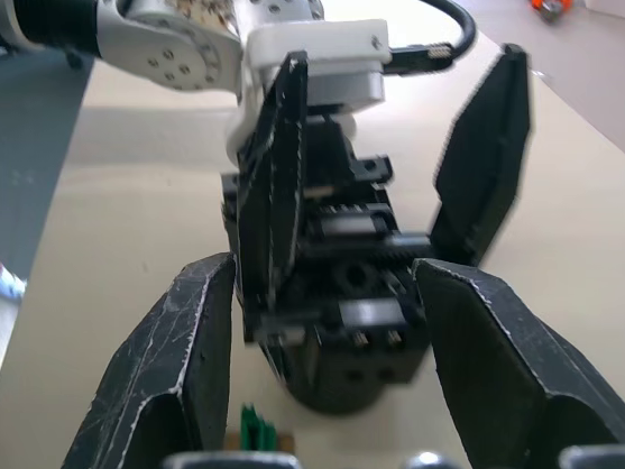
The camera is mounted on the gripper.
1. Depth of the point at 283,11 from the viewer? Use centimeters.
20.8
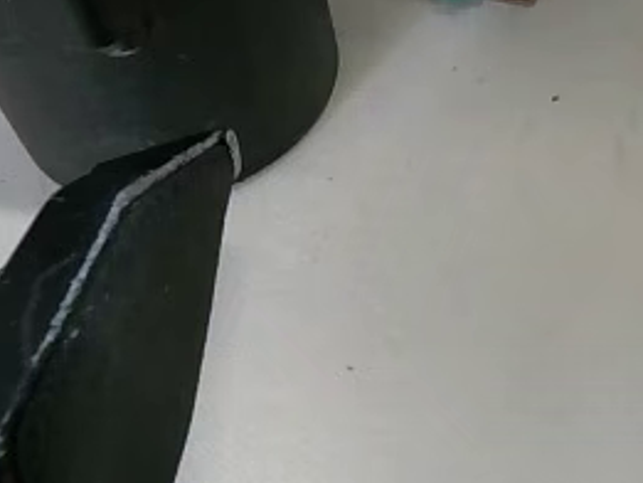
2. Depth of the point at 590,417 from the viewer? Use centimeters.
11.1
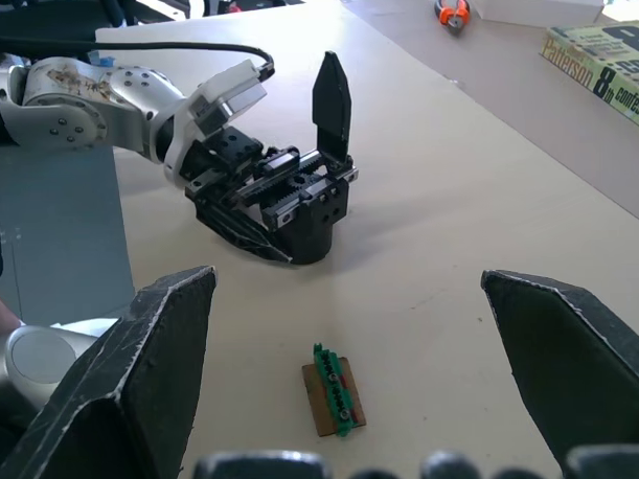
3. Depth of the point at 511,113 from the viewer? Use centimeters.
44.9
